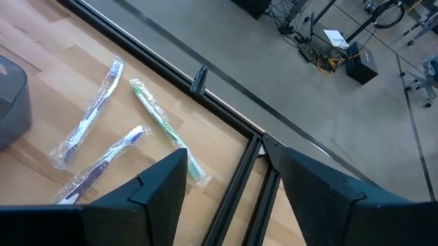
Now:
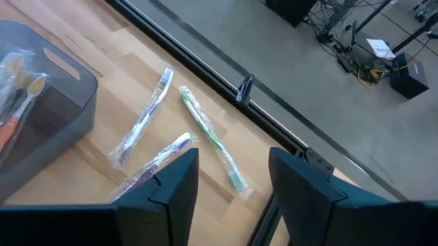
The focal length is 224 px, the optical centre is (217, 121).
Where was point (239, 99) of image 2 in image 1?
[193, 89]
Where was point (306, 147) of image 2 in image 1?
[263, 132]
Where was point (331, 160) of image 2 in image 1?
[297, 145]
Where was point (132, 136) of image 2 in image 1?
[78, 133]
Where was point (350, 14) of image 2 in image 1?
[307, 6]
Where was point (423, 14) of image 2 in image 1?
[371, 7]
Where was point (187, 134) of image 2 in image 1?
[139, 127]
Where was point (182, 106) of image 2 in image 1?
[134, 99]
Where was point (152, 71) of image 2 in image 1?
[100, 64]
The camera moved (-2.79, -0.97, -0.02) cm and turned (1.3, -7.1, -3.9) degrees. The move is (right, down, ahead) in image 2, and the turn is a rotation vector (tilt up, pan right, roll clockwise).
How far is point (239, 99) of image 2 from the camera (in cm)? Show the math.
Same point in image 1: (193, 89)
Lens distortion: small
With the camera's turn undone = (193, 89) rotated by (-1.3, 7.1, 3.9) degrees = (223, 94)
Disparity in x = 223 - 239 = -16 px
Pixels from centre = 223 - 217 = 6 px
Depth = (focal length * move right - pixels from centre * move ahead) / disparity = (224 * (-2.79) - 6 * (-0.02)) / (-16) = (-624.96 - (-0.12)) / (-16) = -624.84 / (-16) = 39.1 cm
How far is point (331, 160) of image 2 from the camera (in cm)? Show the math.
Same point in image 1: (297, 145)
Lens distortion: small
With the camera's turn undone = (297, 145) rotated by (-1.3, 7.1, 3.9) degrees = (328, 158)
Disparity in x = 328 - 331 = -3 px, too small to triangulate
Estimated depth ≈ 168.2 cm
